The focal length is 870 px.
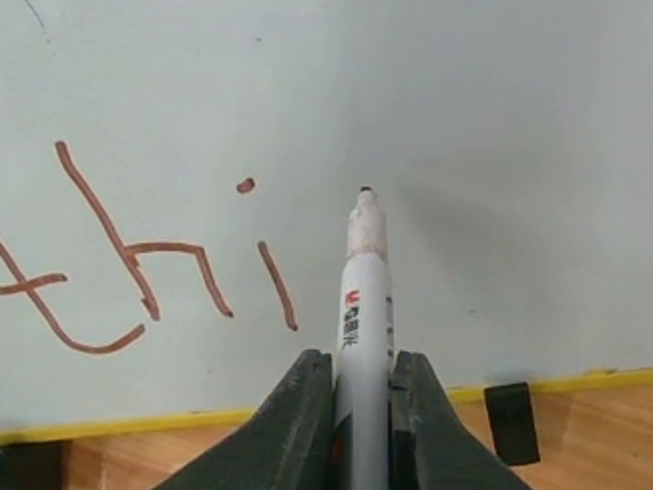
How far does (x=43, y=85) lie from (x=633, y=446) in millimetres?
199

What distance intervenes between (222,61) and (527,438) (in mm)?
139

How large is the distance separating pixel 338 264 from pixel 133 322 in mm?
62

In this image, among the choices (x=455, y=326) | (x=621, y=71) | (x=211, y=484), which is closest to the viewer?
(x=211, y=484)

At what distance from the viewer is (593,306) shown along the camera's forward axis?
22.9cm

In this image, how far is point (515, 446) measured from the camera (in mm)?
250

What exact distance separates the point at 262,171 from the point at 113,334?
0.240ft

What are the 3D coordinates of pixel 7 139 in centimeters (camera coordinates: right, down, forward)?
(-7.5, -2.5, 21.1)

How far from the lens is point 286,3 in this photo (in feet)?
0.600

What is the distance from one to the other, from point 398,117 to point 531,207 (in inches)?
1.63

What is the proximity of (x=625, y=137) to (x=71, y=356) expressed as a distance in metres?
0.165

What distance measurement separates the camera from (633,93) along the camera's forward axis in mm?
188

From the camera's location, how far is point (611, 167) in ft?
0.660

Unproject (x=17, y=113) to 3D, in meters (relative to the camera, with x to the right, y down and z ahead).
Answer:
(-0.070, -0.030, 0.205)

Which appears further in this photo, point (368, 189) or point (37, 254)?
point (37, 254)

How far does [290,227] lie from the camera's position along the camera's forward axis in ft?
0.724

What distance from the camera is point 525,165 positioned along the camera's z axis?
0.665 ft

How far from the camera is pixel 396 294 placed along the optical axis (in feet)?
0.760

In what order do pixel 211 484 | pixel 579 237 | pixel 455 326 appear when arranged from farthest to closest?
pixel 455 326 → pixel 579 237 → pixel 211 484

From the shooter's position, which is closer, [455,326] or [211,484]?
[211,484]

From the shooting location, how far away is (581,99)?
0.191m

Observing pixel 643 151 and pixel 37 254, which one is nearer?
pixel 643 151

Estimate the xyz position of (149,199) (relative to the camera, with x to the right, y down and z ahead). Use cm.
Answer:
(-4.3, -1.1, 21.8)
